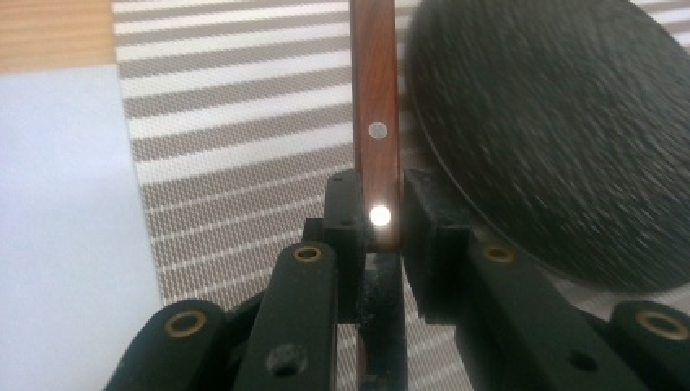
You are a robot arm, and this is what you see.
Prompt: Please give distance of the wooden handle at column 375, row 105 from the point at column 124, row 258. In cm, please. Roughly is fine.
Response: Around 11 cm.

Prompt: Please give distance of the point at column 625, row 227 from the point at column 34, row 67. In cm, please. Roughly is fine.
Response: Around 30 cm.

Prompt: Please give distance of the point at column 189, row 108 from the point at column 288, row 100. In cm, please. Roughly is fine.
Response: Around 5 cm.

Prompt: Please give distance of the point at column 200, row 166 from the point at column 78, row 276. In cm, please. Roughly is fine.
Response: Around 6 cm.

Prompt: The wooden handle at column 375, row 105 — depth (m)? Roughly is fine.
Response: About 0.11 m from the camera.

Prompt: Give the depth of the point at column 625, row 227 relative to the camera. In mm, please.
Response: It's 181 mm away.

